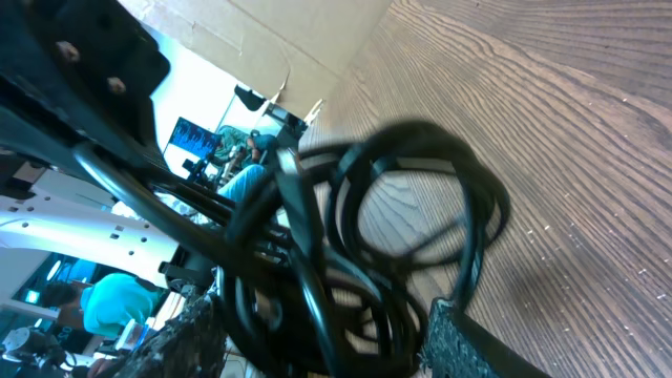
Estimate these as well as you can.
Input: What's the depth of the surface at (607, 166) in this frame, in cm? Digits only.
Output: 19.3
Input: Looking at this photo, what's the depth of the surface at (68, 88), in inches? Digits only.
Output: 4.1
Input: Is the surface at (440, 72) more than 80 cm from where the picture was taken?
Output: no
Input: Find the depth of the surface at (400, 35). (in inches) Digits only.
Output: 23.8
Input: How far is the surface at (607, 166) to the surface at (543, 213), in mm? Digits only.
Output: 43
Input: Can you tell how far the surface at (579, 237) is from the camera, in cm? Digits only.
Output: 18.9
